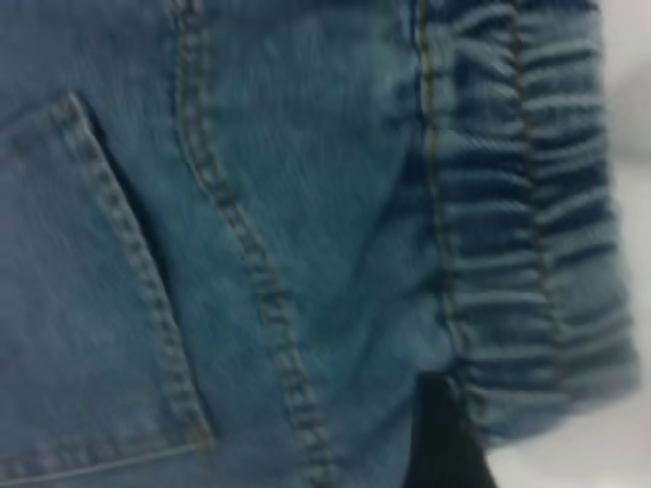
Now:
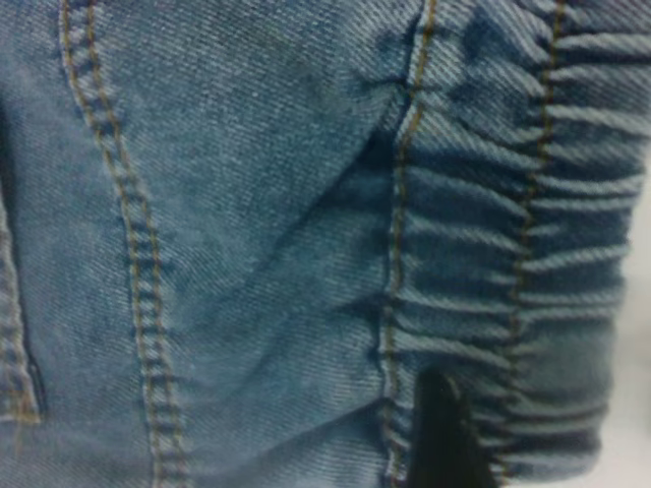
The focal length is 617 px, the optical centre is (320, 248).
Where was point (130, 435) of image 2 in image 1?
[281, 434]
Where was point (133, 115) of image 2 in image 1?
[244, 187]
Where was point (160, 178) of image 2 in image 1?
[269, 229]
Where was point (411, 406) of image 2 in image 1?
[488, 353]
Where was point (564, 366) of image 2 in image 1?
[595, 294]
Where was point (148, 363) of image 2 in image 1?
[286, 374]
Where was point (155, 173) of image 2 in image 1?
[265, 226]
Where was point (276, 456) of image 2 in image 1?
[395, 423]
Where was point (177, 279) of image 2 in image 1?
[296, 299]
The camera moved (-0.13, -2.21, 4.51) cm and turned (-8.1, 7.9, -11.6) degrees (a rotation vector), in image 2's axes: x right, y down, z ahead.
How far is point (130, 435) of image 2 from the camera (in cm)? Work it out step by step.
In image 1: (281, 434)
Lens distortion: small
Without the rotation = (281, 434) rotated by (8.1, -7.9, 11.6) degrees = (169, 326)
Parallax in y = 326 - 435 = -109 px
Pixels from centre = 326 - 248 = 78 px
Depth = (focal length * move down - pixels from centre * move ahead) / parallax = (617 * (-2.21) - 78 * 4.51) / (-109) = (-1363.57 - 351.78) / (-109) = -1715.35 / (-109) = 15.7 cm
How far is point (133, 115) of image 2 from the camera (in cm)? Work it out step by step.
In image 1: (244, 187)
Lens distortion: small
Without the rotation = (244, 187) rotated by (8.1, -7.9, 11.6) degrees = (177, 71)
Parallax in x = 177 - 133 = 44 px
Pixels from centre = 177 - 320 = -143 px
Depth = (focal length * move right - pixels from centre * move ahead) / parallax = (617 * (-0.13) - (-143) * 4.51) / 44 = (-80.21 - (-644.93)) / 44 = 564.72 / 44 = 12.8 cm
